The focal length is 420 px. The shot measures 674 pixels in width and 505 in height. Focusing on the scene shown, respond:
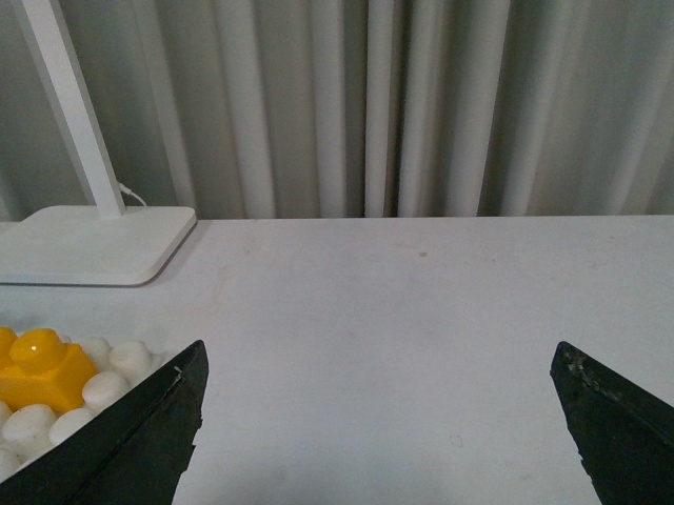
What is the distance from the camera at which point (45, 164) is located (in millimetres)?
576

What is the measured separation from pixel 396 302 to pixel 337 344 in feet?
0.26

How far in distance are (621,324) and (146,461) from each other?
39.9cm

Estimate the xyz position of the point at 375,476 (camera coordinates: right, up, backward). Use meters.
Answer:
(0.023, -0.130, -0.248)

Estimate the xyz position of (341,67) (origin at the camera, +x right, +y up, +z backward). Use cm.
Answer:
(0.5, 21.7, -47.8)

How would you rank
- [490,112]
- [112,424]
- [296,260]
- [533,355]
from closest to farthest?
1. [112,424]
2. [533,355]
3. [296,260]
4. [490,112]

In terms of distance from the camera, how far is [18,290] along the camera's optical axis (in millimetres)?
418

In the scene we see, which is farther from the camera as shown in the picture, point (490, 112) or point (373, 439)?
point (490, 112)

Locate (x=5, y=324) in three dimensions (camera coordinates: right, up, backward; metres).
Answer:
(-0.299, -0.060, -0.374)

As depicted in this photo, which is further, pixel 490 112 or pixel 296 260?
pixel 490 112

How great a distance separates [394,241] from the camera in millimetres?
489

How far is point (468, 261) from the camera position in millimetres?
448

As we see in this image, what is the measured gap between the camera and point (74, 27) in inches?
18.63

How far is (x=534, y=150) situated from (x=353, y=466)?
0.44 m

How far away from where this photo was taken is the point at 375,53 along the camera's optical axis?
0.46m

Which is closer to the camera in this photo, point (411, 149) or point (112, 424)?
point (112, 424)

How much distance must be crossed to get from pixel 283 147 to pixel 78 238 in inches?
10.56

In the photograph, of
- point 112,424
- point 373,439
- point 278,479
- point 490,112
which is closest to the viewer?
point 112,424

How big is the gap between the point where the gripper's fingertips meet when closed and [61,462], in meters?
0.06

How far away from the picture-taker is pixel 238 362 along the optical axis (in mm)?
330

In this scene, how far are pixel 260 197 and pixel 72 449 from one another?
0.52 metres

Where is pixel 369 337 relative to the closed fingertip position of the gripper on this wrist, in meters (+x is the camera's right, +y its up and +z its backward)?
(0.019, -0.044, -0.251)

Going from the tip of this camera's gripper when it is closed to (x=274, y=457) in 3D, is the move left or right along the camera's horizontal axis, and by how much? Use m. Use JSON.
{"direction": "left", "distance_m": 0.047}

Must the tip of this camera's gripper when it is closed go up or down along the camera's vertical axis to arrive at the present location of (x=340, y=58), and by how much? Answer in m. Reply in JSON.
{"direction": "up", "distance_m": 0.248}

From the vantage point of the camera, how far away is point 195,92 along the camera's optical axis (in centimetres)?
51.6

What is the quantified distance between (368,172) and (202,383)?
0.47 m

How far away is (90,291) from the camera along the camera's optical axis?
0.41 m
